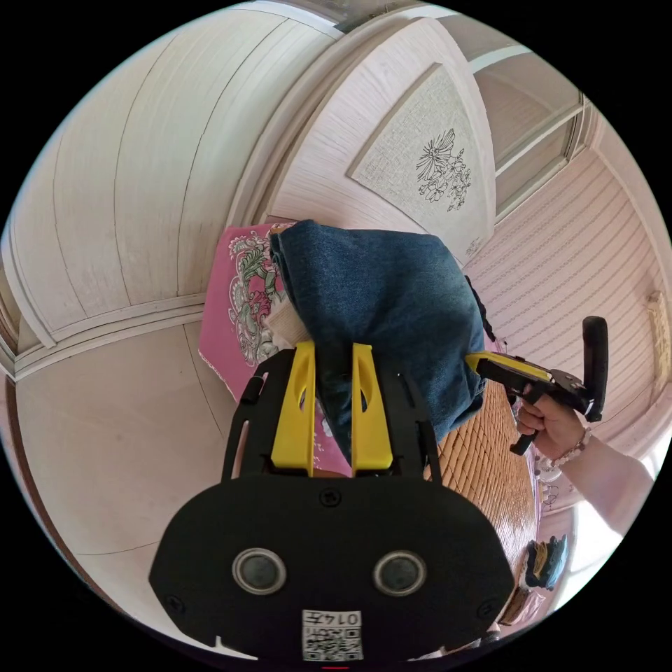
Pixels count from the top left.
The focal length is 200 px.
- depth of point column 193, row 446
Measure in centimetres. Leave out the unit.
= 44.8
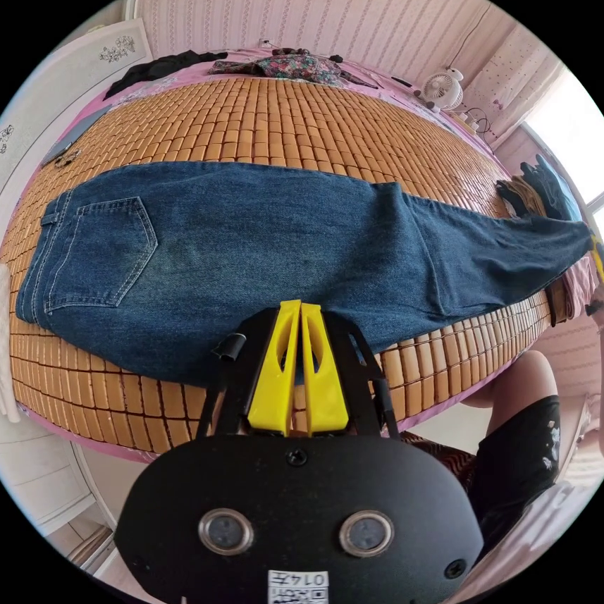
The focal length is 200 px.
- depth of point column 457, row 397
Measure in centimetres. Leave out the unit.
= 20.8
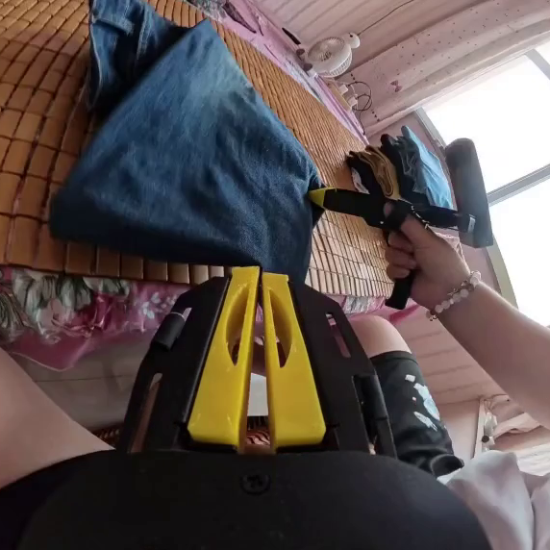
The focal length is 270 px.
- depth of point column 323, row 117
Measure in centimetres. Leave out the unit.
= 95.4
